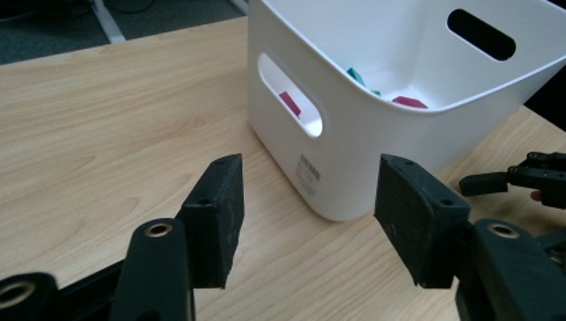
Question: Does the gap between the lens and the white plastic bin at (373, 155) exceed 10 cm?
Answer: yes

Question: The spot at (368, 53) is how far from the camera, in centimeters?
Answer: 38.0 cm

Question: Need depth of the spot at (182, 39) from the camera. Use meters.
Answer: 0.405 m

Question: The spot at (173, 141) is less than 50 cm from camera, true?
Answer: yes

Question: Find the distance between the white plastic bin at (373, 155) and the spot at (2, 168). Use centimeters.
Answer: 30.9 cm

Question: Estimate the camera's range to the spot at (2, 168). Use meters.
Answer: 0.254 m

